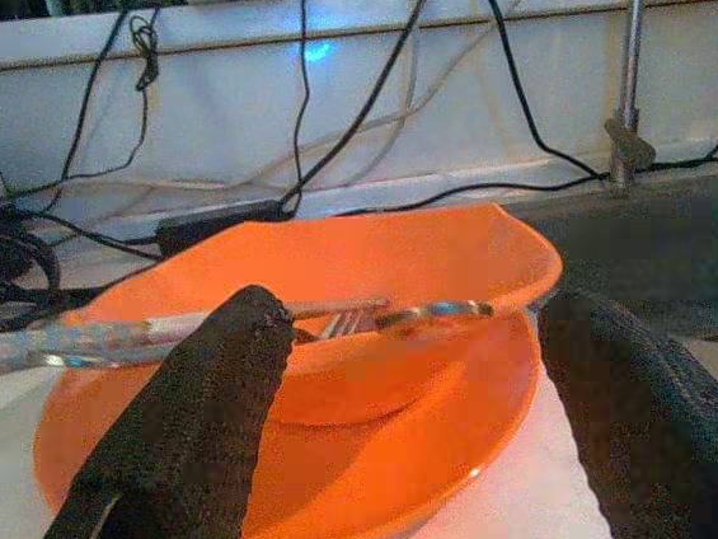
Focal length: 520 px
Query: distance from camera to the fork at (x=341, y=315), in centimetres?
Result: Close to 25.2 cm.
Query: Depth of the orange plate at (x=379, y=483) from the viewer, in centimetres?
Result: That's 17.4 cm.
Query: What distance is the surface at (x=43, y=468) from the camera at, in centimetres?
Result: It's 18.1 cm away.
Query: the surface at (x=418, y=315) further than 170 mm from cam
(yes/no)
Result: No
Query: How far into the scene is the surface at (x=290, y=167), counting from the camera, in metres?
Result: The camera is 0.569 m from the surface at (x=290, y=167).
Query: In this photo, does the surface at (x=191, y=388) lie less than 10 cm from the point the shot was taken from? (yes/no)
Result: Yes
